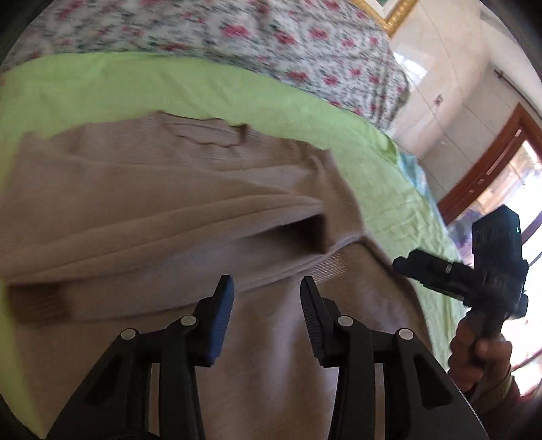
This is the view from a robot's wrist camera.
**Verify: the spot at pixel (246, 345) has smaller depth from the camera than the spot at pixel (212, 109). Return a boolean.**
True

**In the actual world, the spot at pixel (212, 109) is how far from the spot at pixel (149, 239)?**
Approximately 271 mm.

**Please tell me the depth of the spot at pixel (413, 199) as seen from the camera.**
Approximately 528 mm.

**Does the spot at pixel (167, 77) sit beyond the 500 mm mark from the camera? Return a boolean.**
False

**Tell me the distance from the viewpoint to the spot at pixel (149, 239).**
Approximately 129 mm.

**Give me the depth of the spot at pixel (225, 63).**
Approximately 309 mm.

**Measure the spot at pixel (225, 63) to the spot at pixel (167, 77), straight line.**
Approximately 121 mm.

